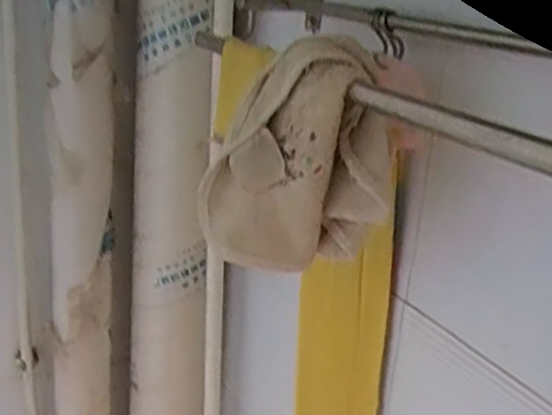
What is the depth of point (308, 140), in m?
0.432
